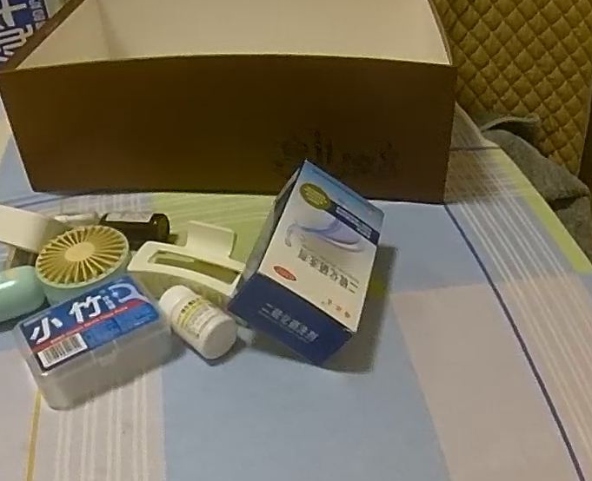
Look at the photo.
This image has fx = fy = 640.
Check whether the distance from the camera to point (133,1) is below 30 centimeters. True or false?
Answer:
false
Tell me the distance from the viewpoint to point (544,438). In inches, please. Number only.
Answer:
13.2
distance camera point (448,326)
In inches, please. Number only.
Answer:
15.8
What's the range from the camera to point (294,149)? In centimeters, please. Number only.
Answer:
48.8
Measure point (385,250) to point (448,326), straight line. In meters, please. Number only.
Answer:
0.080
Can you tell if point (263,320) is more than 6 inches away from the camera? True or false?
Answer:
true
